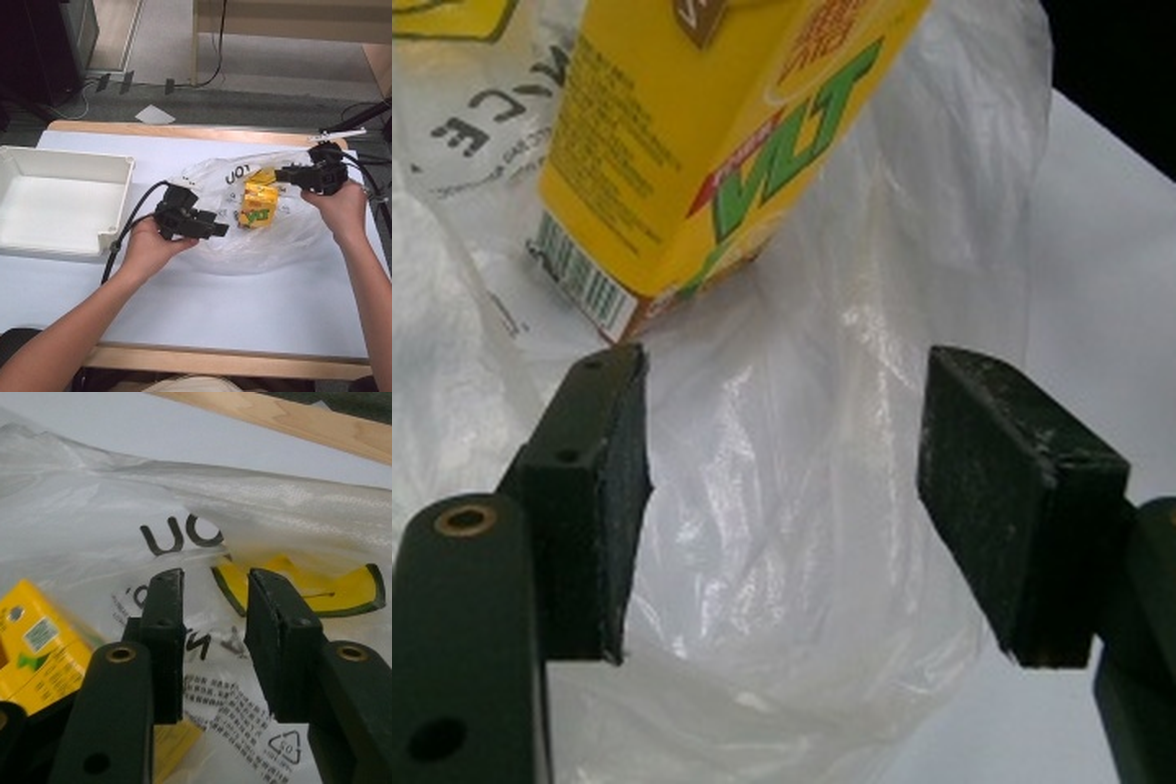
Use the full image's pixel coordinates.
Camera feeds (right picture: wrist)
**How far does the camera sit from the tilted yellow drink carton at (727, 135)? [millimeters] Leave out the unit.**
132

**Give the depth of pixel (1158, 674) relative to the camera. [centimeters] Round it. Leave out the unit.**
7

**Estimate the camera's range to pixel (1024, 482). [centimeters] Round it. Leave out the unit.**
8

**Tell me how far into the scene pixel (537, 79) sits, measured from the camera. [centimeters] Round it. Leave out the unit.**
19

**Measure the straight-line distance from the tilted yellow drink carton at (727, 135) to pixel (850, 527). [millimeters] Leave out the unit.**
110

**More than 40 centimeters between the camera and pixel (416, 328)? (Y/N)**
N

